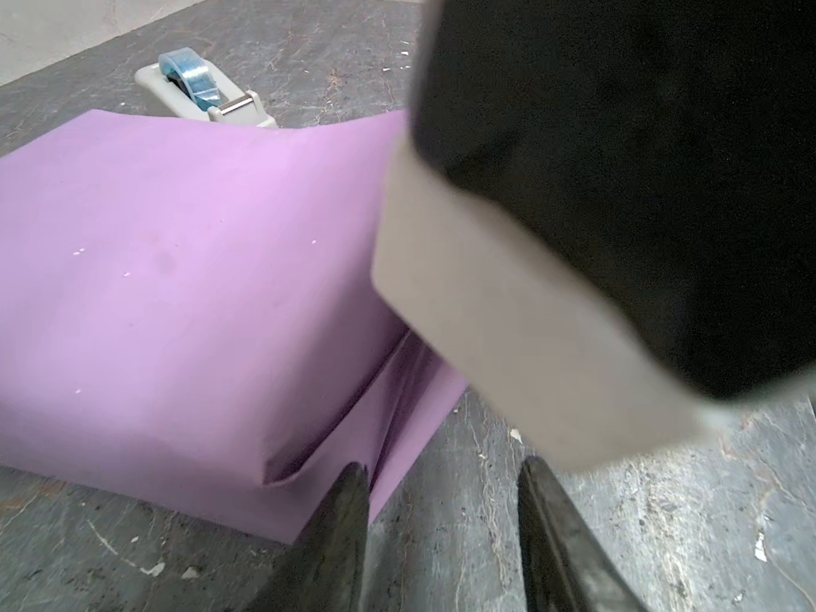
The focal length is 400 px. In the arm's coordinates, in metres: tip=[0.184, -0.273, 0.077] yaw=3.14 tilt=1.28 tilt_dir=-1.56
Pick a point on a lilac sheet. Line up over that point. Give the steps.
Lilac sheet: pixel (136, 330)
Spot straight below the gripper: (453, 562)
Offset right in the image ~ -0.082 m
Offset up in the image ~ 0.034 m
Image right, in the arm's axes = (cos(yaw), sin(yaw)) = (cos(3.14), sin(3.14)) = (-1.000, 0.002)
Image up, in the arm's axes = (-sin(yaw), cos(yaw)) = (-0.002, -1.000)
Move = offset right * image right + offset up * image up = -0.082 * (-1.000, 0.002) + 0.034 * (-0.002, -1.000) = (0.082, -0.034) m
Target = tip + move = (0.184, -0.273) + (0.082, -0.034) = (0.266, -0.307) m
Distance to move = sqrt(0.082**2 + (-0.034)**2) = 0.089 m
Lined up before moving (within 0.02 m)? 0.089 >= 0.02, so no
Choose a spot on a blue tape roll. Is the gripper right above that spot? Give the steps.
Blue tape roll: pixel (184, 67)
Spot straight below the gripper: (453, 562)
Offset right in the image ~ -0.191 m
Offset up in the image ~ 0.280 m
Image right, in the arm's axes = (cos(yaw), sin(yaw)) = (cos(3.14), sin(3.14)) = (-1.000, 0.002)
Image up, in the arm's axes = (-sin(yaw), cos(yaw)) = (-0.002, -1.000)
Move = offset right * image right + offset up * image up = -0.191 * (-1.000, 0.002) + 0.280 * (-0.002, -1.000) = (0.190, -0.280) m
Target = tip + move = (0.184, -0.273) + (0.190, -0.280) = (0.374, -0.553) m
Distance to move = sqrt(0.190**2 + (-0.280)**2) = 0.338 m
Lined up (within 0.02 m)? 0.338 >= 0.02, so no
